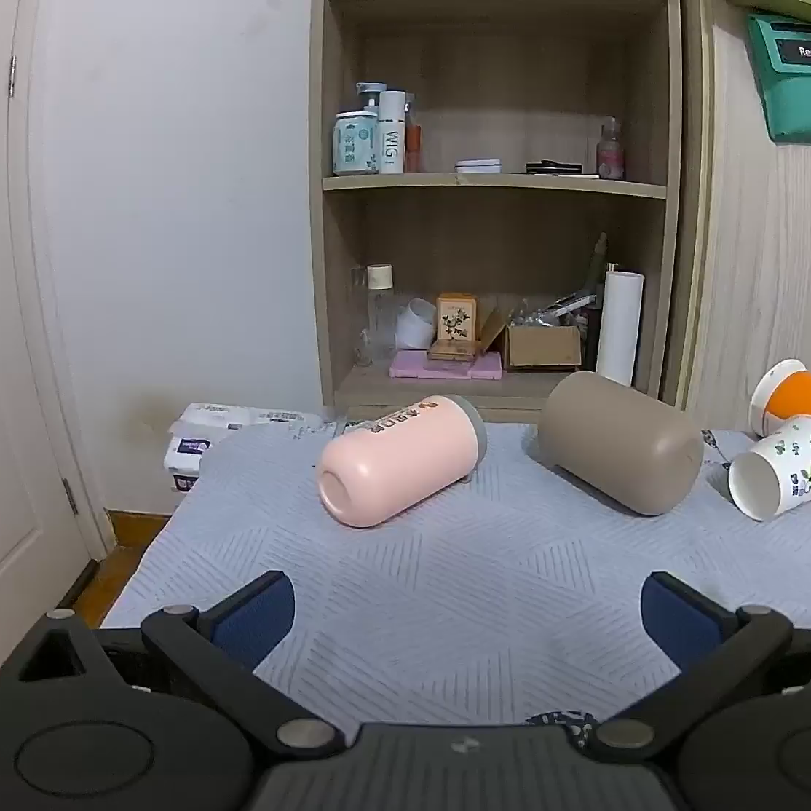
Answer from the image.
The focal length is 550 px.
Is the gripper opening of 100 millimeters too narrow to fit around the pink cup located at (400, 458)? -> no
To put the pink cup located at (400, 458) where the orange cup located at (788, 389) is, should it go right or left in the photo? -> right
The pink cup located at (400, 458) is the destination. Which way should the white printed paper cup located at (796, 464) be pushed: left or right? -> left
